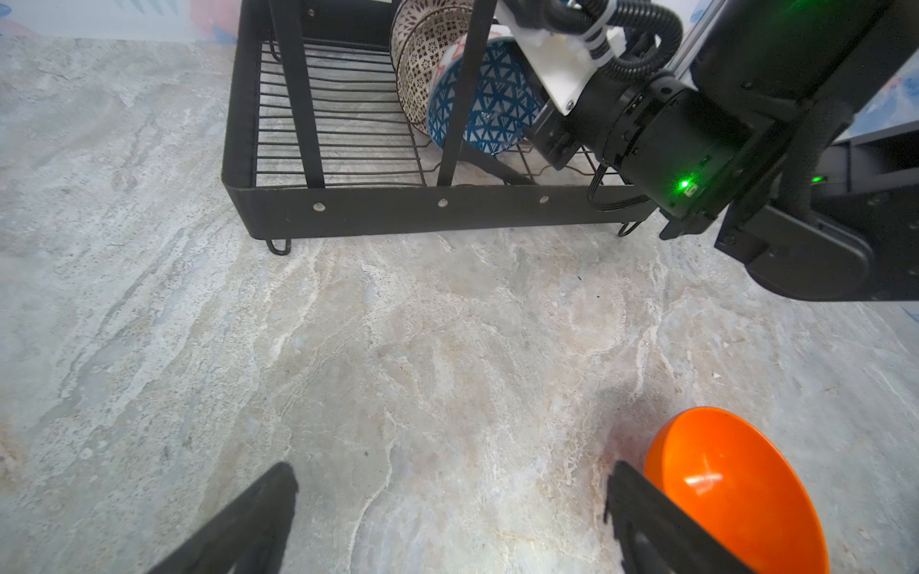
Along the tool axis, the orange bowl at (x=735, y=491) sits beyond the tool tip by 9 centimetres.
To be in line with the orange bowl at (x=735, y=491), the fingertips should slide 21 centimetres to the right.
Going by the hand-eye camera, the hand must shift toward the orange bowl at (x=735, y=491) down.
